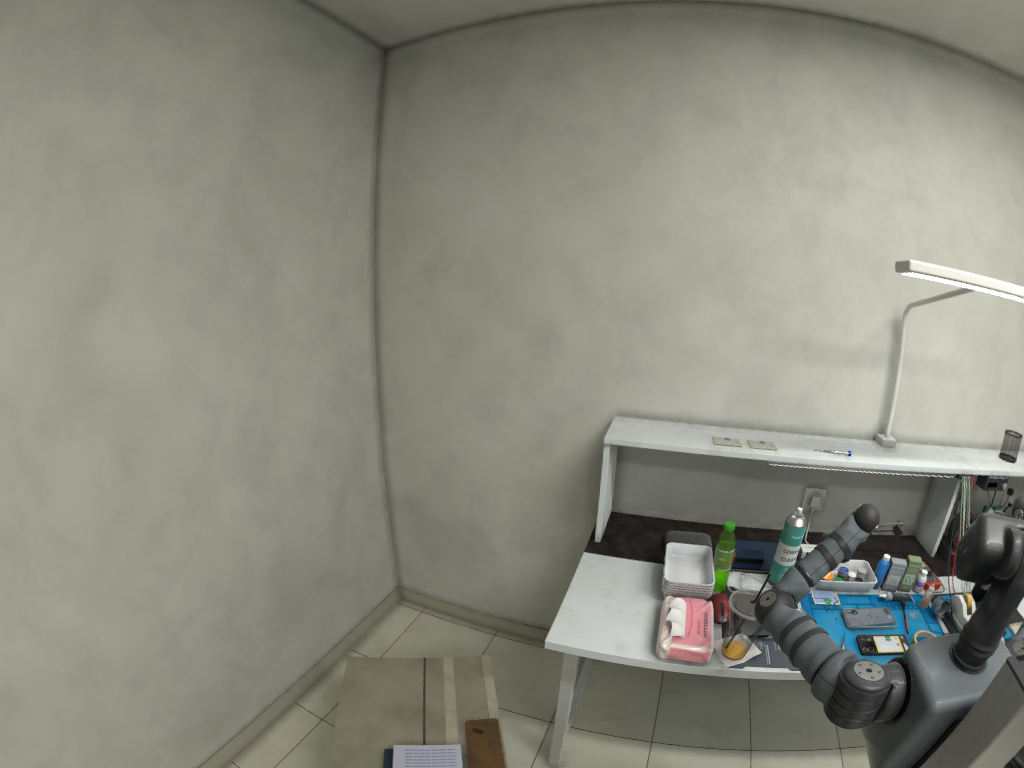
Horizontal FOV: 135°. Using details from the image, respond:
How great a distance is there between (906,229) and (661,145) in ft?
2.863

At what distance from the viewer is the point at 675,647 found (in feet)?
2.561

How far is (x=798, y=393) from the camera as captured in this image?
118.2cm

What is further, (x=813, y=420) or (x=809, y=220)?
(x=813, y=420)

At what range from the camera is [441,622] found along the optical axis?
1846mm

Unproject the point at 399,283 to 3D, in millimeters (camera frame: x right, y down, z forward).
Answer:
(-436, -389, 1619)

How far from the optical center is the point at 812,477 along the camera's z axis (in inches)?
47.47

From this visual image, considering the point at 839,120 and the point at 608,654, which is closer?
the point at 608,654

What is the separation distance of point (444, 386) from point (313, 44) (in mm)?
1391

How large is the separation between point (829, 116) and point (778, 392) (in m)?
0.938

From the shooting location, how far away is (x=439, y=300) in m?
1.571

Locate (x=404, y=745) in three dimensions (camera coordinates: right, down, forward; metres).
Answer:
(-0.269, 0.906, 0.804)

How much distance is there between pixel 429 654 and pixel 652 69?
2424 mm

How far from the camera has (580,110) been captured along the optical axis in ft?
4.077

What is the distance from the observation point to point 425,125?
144.5 cm

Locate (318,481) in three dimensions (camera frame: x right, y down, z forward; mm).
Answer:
(-706, 356, 1456)

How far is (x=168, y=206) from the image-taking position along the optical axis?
2.623 ft

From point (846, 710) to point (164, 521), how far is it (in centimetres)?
148.7

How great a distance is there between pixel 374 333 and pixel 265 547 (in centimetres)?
93.1

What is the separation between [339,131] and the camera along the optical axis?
132.5 cm

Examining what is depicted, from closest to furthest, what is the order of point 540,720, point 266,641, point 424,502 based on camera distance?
point 266,641 < point 540,720 < point 424,502

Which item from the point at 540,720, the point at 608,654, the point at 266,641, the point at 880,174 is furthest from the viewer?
the point at 540,720

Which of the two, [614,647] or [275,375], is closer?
[614,647]
